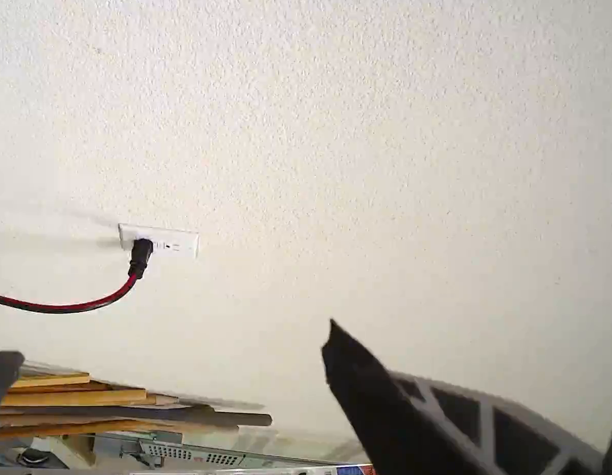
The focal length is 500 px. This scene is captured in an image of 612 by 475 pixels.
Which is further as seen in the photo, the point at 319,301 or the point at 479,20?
the point at 319,301

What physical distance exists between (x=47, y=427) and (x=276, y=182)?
1278mm

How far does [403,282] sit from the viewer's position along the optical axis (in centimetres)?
78.0

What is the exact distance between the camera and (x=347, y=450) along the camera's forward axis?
1.881 meters

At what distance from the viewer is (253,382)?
1.235 metres

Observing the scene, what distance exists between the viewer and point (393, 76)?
1.523ft

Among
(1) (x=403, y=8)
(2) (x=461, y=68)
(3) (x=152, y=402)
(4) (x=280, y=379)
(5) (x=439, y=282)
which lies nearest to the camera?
(1) (x=403, y=8)

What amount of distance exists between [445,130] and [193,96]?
0.820 ft

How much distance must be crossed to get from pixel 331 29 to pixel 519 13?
0.494 feet

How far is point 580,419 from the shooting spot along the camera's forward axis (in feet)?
4.786

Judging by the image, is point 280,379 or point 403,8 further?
point 280,379

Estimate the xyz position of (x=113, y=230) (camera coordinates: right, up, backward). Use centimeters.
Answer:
(-26.3, 1.0, -66.7)

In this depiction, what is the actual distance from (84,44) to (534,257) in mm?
623

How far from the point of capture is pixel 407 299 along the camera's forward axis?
83.1cm

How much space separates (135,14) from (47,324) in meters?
0.808

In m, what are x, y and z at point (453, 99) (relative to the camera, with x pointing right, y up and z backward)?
(0.139, 0.128, -0.488)

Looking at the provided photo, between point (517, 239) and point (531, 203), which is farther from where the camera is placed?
point (517, 239)

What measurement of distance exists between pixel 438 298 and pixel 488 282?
0.260 ft

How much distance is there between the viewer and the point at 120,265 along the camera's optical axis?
0.755 metres

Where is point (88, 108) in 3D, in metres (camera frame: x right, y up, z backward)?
(-0.217, 0.136, -0.476)

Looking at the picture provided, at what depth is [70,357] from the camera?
115.9 centimetres

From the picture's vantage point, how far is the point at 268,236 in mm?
681

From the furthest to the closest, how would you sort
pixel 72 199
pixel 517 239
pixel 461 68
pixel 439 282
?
1. pixel 439 282
2. pixel 517 239
3. pixel 72 199
4. pixel 461 68
